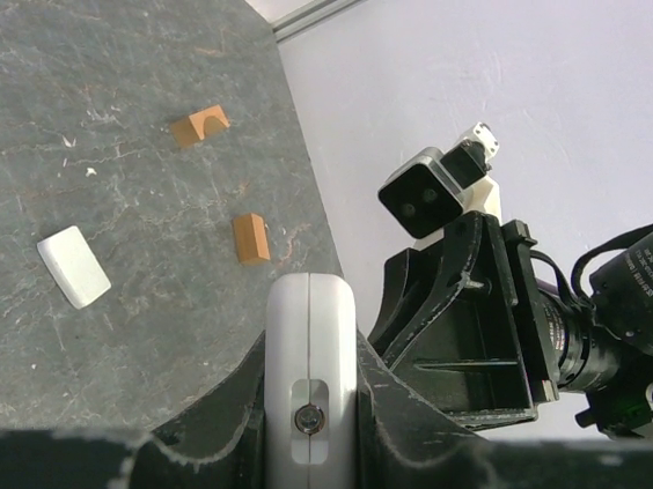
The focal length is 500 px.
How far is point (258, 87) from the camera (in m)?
0.721
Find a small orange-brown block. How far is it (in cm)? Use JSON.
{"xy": [249, 224], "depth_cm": 53.4}
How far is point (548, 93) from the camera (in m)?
0.763
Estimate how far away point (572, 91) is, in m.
0.751
